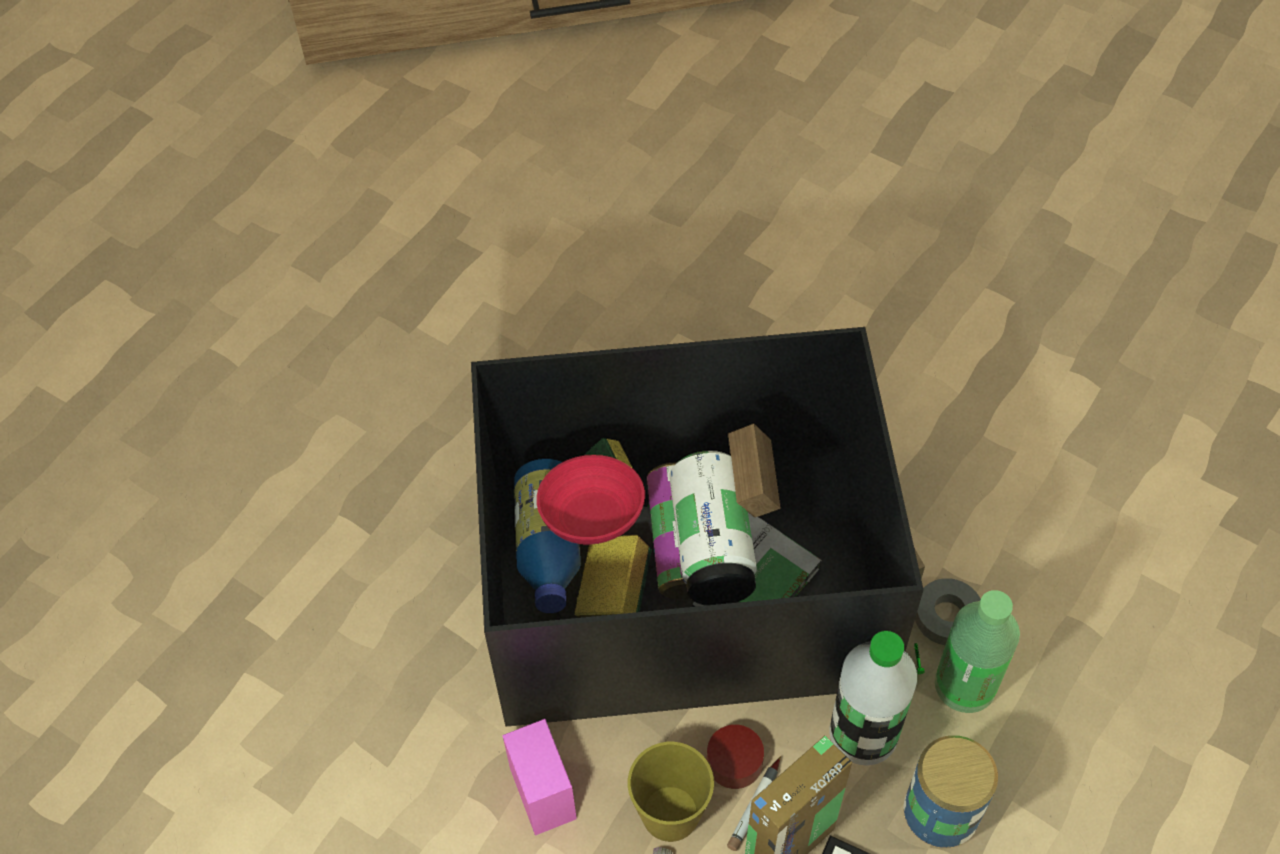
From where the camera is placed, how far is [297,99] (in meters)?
2.082

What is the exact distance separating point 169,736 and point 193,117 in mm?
870

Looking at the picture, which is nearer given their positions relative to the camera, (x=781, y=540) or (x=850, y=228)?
(x=781, y=540)

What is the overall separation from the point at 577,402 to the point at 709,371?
0.143m

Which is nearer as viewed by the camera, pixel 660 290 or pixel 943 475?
pixel 943 475

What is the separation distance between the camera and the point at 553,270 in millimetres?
1917

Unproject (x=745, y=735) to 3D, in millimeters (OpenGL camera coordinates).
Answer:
(105, -306, -1555)

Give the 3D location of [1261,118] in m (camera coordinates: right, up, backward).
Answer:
(0.807, 0.400, -2.037)

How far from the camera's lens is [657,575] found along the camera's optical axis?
1598mm

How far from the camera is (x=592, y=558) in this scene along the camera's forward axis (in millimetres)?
1629

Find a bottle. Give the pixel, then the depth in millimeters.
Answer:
[977,653], 1488 millimeters

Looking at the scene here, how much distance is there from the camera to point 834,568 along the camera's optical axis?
1684 millimetres

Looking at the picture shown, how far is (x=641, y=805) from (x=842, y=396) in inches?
18.99

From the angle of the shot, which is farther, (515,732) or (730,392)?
(730,392)

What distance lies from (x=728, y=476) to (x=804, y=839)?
13.92 inches

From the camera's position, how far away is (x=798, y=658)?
5.004ft

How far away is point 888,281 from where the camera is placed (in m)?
1.900

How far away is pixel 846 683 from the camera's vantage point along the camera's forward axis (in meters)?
1.459
